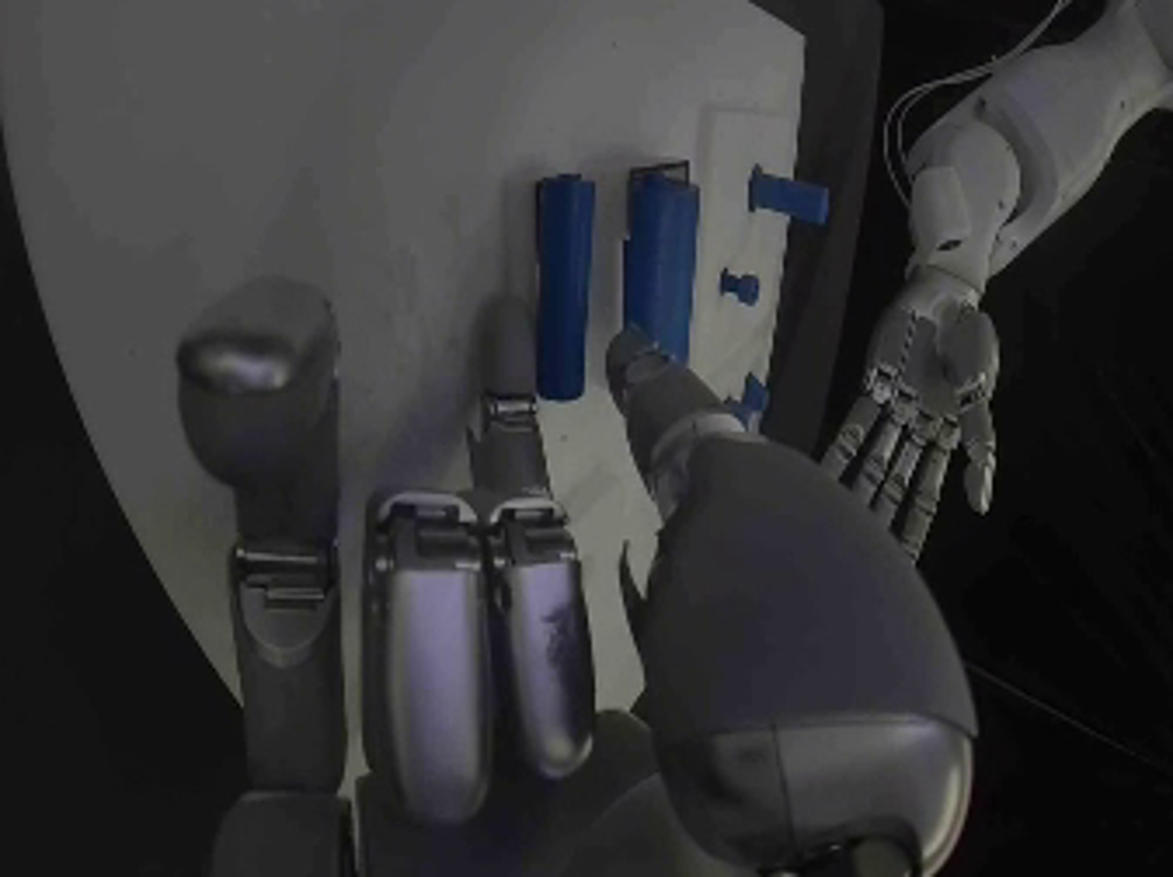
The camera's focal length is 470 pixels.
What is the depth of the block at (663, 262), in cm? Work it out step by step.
True size ≈ 2.4 cm
Opposite edges: (623, 261), (693, 264)
Size in pixels = √((693 − 623)² + (264 − 261)²) = 70 px
Depth = focal length × true size ÷ size in pixels = 470 × 2.4 ÷ 70 = 16.1 cm
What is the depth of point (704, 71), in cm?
18.8
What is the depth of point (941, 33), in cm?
74.7
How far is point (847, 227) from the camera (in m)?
0.528
